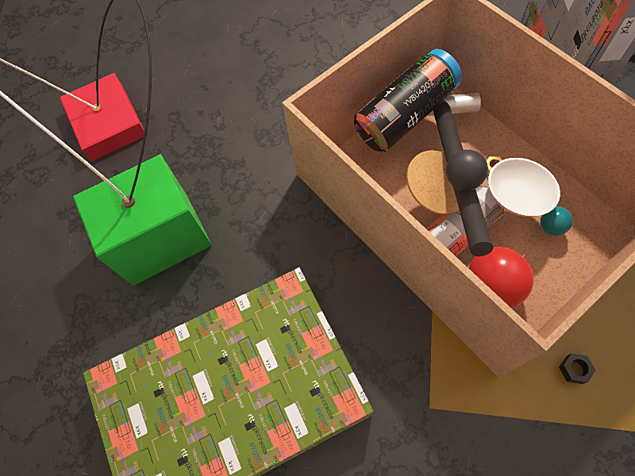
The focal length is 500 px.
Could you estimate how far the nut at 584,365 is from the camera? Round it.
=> 62 cm
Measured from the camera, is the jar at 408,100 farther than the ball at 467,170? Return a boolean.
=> True
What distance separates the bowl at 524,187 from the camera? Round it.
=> 68 cm
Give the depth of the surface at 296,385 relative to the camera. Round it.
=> 59 cm
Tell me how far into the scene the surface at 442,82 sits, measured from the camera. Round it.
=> 68 cm
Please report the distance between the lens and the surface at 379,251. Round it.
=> 69 cm
